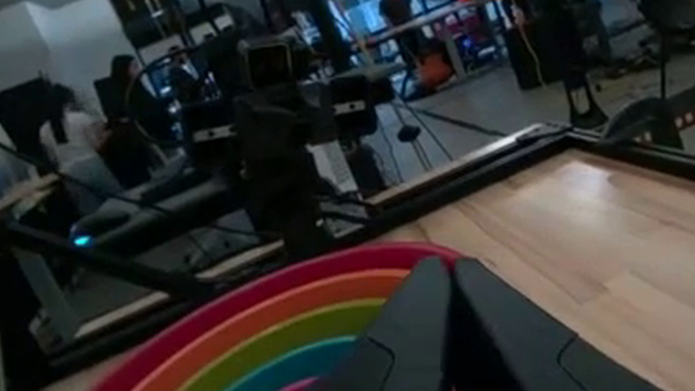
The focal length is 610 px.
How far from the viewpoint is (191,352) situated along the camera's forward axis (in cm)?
40.5

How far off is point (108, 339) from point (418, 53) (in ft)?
15.58

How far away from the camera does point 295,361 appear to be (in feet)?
1.32

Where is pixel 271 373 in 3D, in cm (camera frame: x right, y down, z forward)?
(-4.9, 11.5, 40.1)

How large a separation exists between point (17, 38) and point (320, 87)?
520.8 centimetres

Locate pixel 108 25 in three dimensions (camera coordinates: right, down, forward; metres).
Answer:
(-1.962, -1.401, 5.090)

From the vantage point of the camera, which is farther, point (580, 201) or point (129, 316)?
point (129, 316)

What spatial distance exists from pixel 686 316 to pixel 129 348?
62.7 cm

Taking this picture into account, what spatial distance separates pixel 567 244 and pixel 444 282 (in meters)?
0.48

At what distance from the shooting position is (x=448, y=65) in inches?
206.07

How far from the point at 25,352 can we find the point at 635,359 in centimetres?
67.5

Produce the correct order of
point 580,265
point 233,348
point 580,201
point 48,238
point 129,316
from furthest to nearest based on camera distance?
point 129,316 → point 48,238 → point 580,201 → point 580,265 → point 233,348

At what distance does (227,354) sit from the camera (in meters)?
0.41

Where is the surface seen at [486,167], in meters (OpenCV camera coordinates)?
(0.187, -0.038, 0.812)

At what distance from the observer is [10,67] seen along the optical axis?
16.307 feet

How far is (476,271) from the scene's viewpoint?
0.10 m

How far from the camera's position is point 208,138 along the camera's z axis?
23.05 inches

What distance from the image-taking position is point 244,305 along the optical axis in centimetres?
42.4

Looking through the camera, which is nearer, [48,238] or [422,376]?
[422,376]

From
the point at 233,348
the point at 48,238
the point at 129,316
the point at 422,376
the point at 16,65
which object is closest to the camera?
the point at 422,376

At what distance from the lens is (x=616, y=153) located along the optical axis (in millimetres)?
676

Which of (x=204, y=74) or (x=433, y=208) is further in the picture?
(x=433, y=208)

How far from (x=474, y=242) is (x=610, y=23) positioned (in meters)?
4.29
